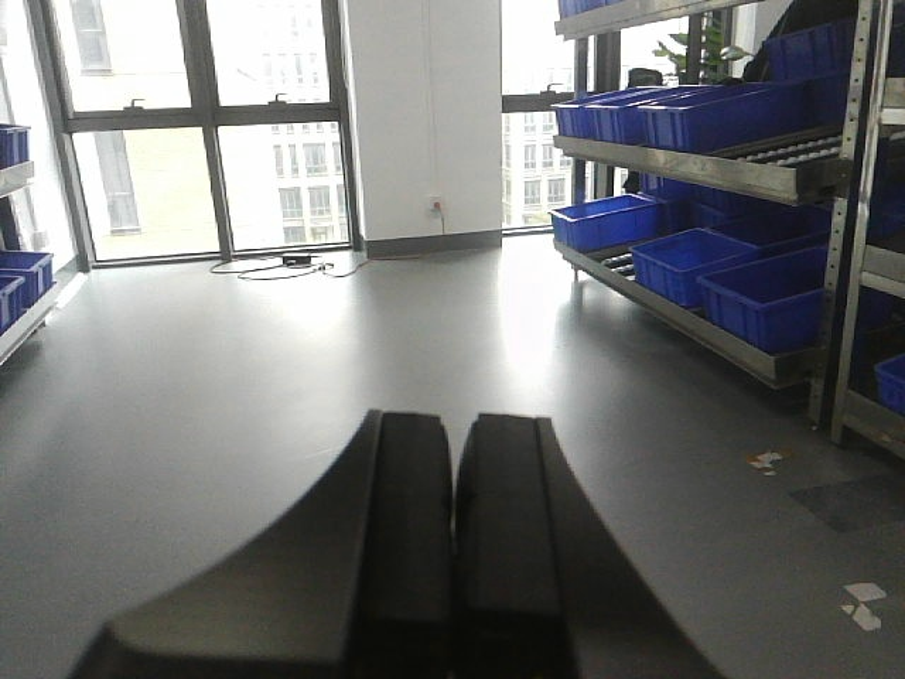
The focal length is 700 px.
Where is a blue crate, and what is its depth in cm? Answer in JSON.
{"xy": [617, 219], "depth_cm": 326.3}
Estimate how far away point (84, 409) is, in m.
2.29
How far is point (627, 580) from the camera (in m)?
0.08
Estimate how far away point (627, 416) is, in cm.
210.9
